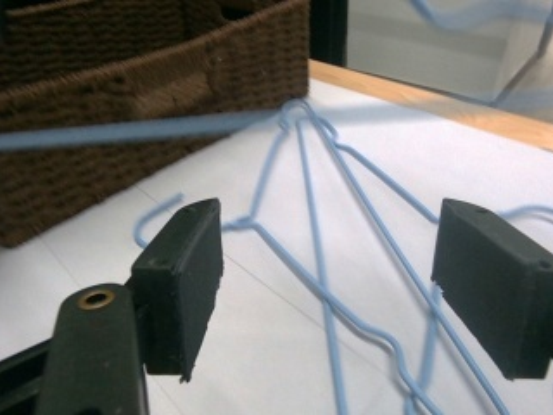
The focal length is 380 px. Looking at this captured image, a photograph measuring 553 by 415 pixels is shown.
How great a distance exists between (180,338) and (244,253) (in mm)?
225

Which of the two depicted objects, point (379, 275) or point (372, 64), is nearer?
point (379, 275)

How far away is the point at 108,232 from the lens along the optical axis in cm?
32.8

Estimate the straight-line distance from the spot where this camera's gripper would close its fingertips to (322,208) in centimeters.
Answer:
21.7

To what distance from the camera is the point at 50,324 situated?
0.863ft

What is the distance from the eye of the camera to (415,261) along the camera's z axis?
273mm

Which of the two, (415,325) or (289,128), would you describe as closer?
(415,325)

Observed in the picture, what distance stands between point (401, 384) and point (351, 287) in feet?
0.234

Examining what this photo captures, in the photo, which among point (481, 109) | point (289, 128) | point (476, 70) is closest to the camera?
point (289, 128)

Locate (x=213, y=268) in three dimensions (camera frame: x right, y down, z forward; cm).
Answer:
(-1.5, 1.5, 9.1)

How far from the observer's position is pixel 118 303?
0.066 meters

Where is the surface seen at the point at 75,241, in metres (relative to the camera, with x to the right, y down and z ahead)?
(-0.169, 0.028, 0.323)

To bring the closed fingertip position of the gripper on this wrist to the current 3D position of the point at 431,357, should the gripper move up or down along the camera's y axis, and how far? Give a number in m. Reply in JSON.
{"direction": "down", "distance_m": 0.083}

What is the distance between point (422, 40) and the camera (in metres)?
1.619

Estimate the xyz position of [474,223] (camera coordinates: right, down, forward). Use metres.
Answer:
(0.045, 0.004, 0.083)

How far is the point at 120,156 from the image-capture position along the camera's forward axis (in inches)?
13.89

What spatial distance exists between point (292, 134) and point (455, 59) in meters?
1.493

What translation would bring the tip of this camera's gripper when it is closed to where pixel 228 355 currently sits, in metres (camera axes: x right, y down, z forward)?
(-0.043, 0.085, 0.122)

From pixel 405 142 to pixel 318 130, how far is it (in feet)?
0.315

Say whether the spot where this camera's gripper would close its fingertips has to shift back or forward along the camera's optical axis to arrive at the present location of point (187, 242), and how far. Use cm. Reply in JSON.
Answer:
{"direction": "back", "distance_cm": 3.4}

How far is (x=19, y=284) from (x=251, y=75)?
29.0 cm

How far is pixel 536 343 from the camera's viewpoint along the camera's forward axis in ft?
0.224

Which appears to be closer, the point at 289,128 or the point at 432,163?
the point at 432,163

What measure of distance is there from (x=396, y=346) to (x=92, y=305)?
0.662 feet

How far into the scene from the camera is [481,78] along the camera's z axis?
1571 millimetres

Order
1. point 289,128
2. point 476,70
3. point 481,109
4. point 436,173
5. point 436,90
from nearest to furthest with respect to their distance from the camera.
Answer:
point 436,173 → point 289,128 → point 481,109 → point 476,70 → point 436,90

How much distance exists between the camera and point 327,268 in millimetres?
277
